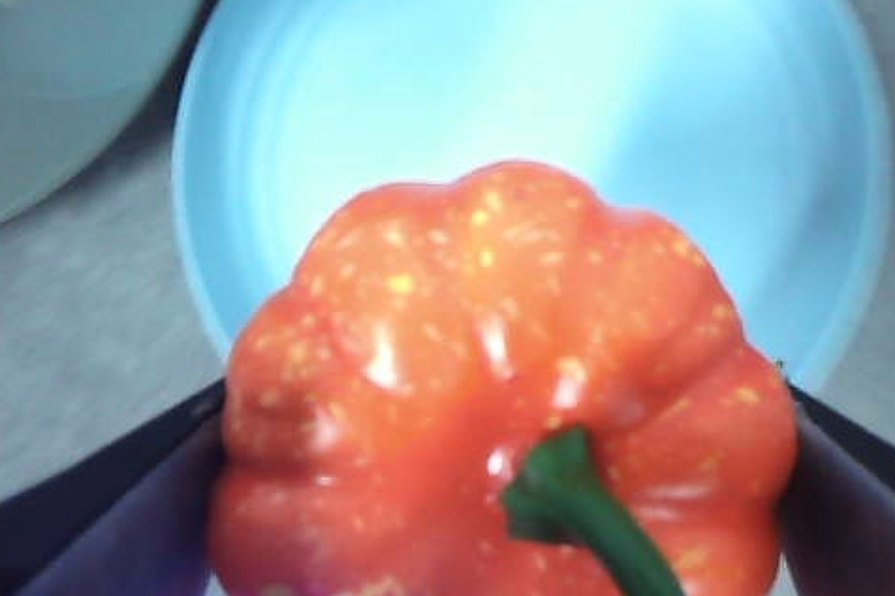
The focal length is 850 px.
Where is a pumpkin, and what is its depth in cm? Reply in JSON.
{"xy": [497, 416], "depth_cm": 9.5}
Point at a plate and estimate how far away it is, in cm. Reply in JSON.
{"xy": [534, 32], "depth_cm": 26.7}
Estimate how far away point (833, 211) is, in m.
0.25
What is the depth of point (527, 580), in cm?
9.2
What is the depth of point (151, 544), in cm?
9.6
